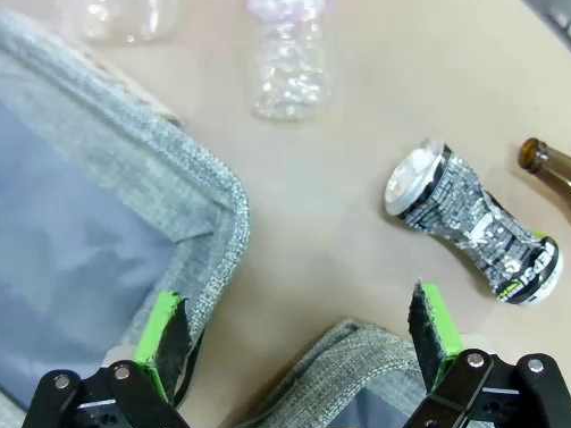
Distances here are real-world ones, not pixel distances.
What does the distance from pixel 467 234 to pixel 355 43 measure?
15.8cm

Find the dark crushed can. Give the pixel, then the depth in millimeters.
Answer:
(473, 223), 243 millimeters

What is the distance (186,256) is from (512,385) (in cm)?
19.9

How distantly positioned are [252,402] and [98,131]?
200 mm

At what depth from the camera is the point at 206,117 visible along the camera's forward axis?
266 millimetres

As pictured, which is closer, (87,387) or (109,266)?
(87,387)

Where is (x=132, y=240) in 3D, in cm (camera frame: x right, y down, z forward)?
(-9.6, 1.7, 24.8)

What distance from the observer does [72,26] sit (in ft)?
0.838

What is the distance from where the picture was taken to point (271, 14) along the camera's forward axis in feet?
0.898

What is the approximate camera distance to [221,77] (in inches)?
10.61

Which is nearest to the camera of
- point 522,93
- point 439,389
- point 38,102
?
point 439,389

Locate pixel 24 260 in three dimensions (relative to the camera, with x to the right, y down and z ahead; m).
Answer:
(-0.171, 0.031, 0.234)

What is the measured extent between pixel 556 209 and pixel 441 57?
164 mm

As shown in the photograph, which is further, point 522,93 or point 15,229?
point 522,93

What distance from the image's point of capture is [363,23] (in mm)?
289

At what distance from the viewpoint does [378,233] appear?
0.911 feet

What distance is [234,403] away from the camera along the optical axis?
10.01 inches

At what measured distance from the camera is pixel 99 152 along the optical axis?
239mm
